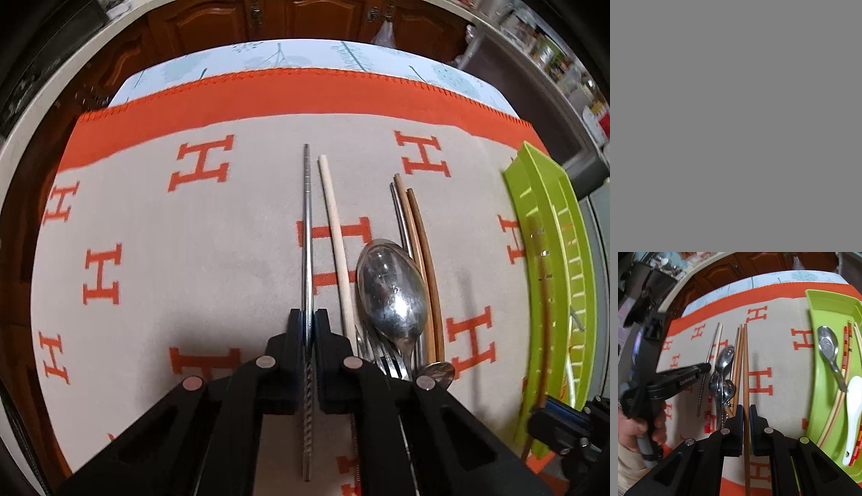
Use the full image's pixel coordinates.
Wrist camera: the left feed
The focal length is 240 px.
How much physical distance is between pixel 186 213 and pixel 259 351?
0.101m

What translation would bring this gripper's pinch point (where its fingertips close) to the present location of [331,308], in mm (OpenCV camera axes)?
(16, -7, 0)

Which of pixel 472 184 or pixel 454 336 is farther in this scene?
pixel 472 184

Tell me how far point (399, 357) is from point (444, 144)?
0.186 metres

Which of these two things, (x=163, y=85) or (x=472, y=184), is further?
(x=163, y=85)

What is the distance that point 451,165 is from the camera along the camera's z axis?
163 mm

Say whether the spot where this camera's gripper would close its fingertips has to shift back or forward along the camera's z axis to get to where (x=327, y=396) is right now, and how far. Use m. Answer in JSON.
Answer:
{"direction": "back", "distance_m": 0.065}

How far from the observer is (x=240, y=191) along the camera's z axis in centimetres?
14.7

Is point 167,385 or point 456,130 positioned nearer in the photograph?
point 167,385

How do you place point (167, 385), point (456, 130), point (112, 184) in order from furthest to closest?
point (456, 130)
point (112, 184)
point (167, 385)

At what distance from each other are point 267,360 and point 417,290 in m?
0.092

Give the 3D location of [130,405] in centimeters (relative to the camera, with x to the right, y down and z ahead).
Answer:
(-12.1, 10.3, 10.6)

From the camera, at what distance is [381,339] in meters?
0.121

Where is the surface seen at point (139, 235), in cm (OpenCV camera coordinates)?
(-11.6, -1.6, 13.7)

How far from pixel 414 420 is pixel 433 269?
0.352ft

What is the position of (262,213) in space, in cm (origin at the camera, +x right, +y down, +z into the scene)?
(-2.6, -2.8, 14.3)

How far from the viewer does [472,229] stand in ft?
0.485

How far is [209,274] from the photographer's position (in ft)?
0.435

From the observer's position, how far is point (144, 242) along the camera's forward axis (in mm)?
136

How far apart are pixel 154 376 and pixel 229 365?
5.6 centimetres

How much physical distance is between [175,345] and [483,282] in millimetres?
217

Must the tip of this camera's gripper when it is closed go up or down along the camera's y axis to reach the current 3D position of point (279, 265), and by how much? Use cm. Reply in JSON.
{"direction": "up", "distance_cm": 3.1}

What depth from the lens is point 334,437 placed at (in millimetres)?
110

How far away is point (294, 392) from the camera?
6.9 centimetres

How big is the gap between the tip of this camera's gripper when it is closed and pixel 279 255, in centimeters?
3.9

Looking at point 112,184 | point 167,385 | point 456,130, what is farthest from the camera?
point 456,130

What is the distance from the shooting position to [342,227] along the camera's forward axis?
0.470 ft
